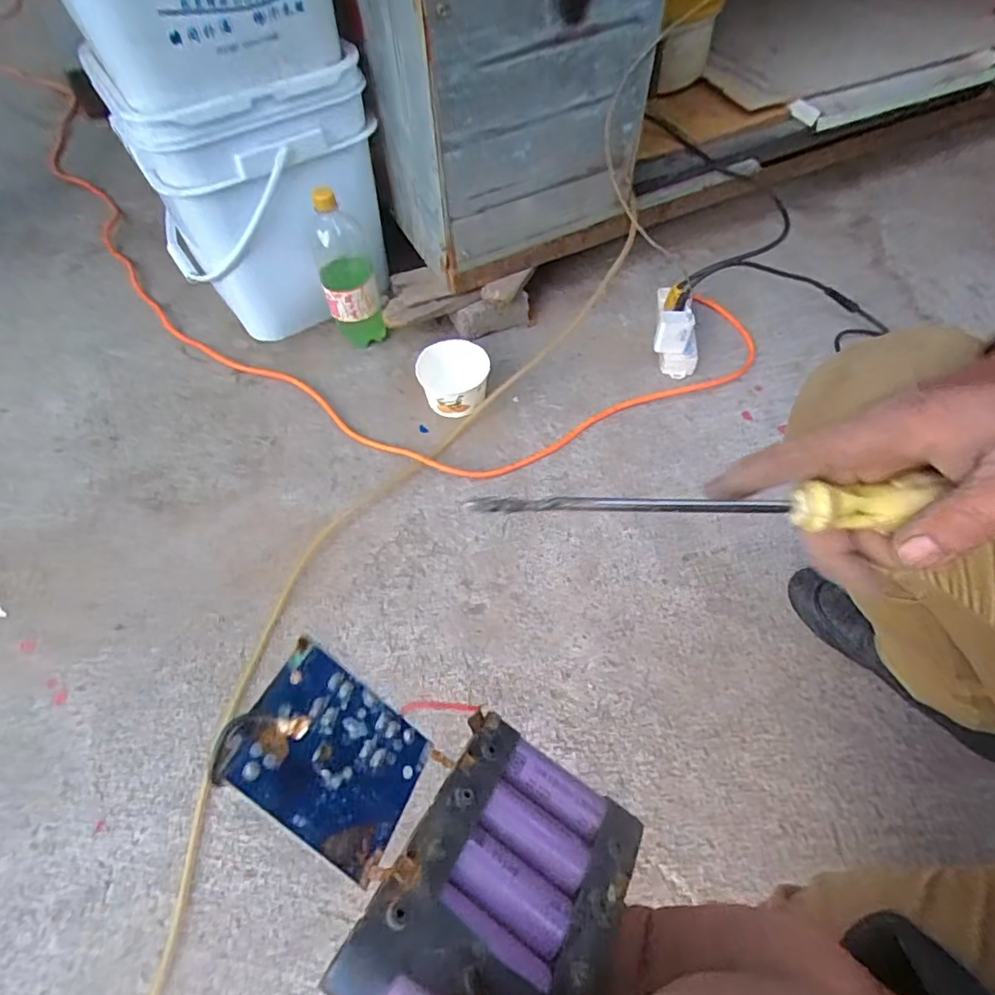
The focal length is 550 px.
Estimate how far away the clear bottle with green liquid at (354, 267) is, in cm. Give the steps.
Edges: (322, 186), (366, 347)
Real size ≈ 25.2 cm
Apparent size = sqrt((366 - 322)^2 + (347 - 186)^2) = 167 px
Distance from the camera = focal length * real size / apparent size = 550 * 25.2 / 167 = 83.0 cm
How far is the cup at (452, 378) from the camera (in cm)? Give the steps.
Edges: (452, 338), (452, 418)
Real size ≈ 11.8 cm
Apparent size = 418 - 338 = 80 px
Distance from the camera = focal length * real size / apparent size = 550 * 11.8 / 80 = 81.1 cm
